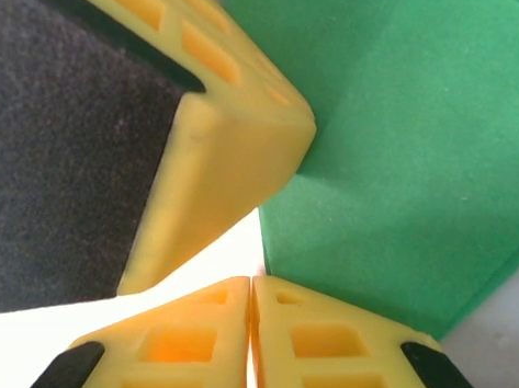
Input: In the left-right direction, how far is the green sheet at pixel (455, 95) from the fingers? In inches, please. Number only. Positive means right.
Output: +1.2
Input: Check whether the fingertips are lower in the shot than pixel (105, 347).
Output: no
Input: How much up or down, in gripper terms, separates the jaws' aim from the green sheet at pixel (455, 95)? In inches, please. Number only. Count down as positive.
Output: -1.9
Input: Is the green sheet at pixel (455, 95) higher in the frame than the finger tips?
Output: yes
